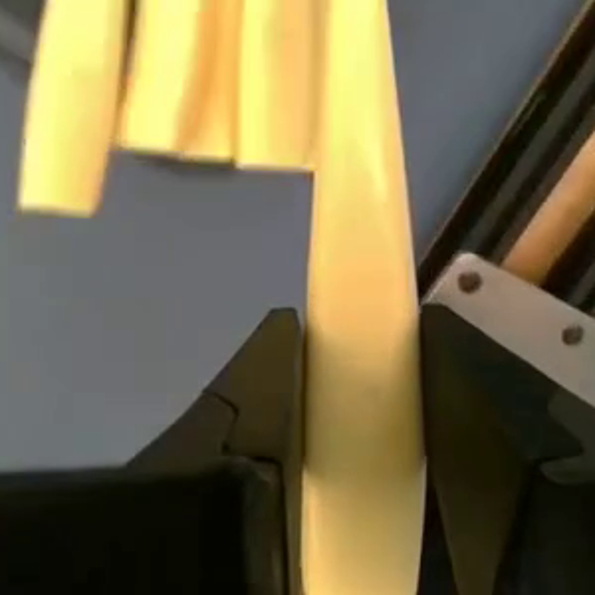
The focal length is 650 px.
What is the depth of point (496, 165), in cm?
25.2
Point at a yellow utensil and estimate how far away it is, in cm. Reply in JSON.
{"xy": [361, 225], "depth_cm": 10.0}
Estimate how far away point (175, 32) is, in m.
0.151
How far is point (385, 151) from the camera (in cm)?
10.4
